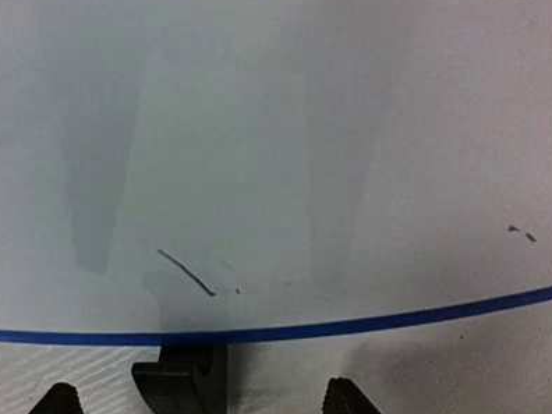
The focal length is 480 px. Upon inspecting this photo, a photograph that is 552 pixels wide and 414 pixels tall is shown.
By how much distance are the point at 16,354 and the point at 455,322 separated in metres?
0.123

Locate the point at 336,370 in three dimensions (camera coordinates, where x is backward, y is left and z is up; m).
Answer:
(-0.117, -0.016, -0.041)

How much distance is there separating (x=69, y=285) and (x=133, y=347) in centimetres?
2.6

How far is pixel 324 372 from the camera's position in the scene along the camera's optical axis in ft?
0.384

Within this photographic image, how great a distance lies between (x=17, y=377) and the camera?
12.1 centimetres

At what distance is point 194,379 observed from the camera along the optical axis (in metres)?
0.091

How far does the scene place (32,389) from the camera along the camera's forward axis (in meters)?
0.120

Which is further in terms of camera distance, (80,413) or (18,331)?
(18,331)

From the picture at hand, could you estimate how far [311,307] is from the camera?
0.118 meters

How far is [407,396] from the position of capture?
0.113 m

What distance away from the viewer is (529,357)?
0.371 ft

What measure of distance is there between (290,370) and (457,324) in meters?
0.045

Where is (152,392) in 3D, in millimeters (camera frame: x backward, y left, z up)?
(-94, 25, -40)

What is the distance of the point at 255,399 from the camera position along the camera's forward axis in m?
0.116

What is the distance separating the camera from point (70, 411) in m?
0.086

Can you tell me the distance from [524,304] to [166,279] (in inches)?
3.78

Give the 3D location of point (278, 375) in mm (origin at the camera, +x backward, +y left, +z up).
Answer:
(-118, -1, -43)

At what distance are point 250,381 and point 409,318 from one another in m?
0.043

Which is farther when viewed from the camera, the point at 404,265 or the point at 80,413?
the point at 404,265
